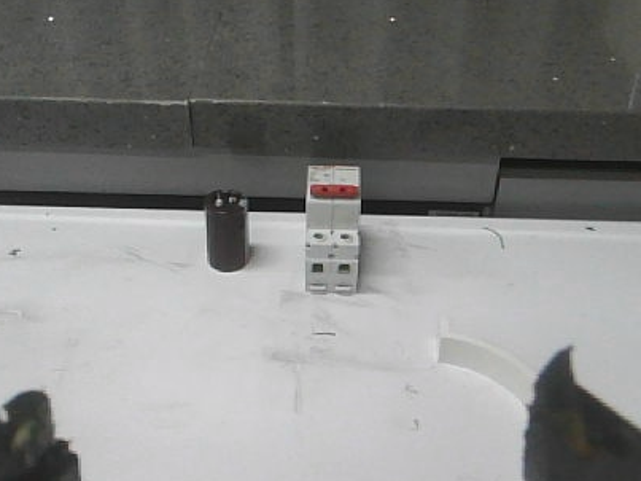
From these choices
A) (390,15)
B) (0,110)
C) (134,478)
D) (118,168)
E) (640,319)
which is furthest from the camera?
(390,15)

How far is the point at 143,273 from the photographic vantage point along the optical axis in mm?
547

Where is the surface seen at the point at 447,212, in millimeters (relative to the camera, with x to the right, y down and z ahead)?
(99, -22, 618)

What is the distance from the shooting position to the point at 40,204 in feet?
2.025

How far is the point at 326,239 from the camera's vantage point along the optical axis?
51.0cm

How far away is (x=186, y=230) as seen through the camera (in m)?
0.590

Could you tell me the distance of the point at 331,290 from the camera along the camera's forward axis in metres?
0.532

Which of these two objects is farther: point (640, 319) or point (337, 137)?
point (337, 137)

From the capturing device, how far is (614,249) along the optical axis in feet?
1.910

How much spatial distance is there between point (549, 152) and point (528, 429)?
0.478 metres

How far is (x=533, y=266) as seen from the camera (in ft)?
1.851

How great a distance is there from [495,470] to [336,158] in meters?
0.251

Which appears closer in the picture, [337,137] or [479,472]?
[479,472]

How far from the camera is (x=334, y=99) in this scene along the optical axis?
0.557 meters

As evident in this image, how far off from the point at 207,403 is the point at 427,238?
8.66 inches

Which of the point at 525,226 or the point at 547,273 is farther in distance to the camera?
the point at 525,226

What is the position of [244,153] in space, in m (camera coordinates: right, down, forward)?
(-0.057, -0.065, 0.579)

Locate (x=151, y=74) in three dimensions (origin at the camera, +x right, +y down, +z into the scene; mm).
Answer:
(-128, -126, 586)

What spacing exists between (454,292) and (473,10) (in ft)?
0.956

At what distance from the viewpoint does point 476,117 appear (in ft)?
1.806

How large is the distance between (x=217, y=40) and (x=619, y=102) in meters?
0.312

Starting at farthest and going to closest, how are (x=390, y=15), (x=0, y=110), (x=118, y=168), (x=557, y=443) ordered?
(x=390, y=15) → (x=118, y=168) → (x=0, y=110) → (x=557, y=443)

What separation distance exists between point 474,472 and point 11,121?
0.396m
